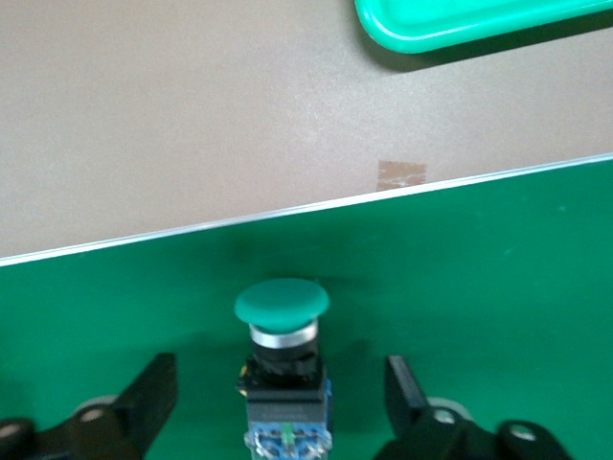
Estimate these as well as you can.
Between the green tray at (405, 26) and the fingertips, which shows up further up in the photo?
the green tray at (405, 26)
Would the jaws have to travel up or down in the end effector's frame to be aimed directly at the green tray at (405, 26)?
up
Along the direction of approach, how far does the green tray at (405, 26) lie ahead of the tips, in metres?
0.062
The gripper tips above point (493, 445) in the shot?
yes
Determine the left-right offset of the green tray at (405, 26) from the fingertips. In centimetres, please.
right: 6.6
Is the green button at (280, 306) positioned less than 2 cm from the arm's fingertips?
no
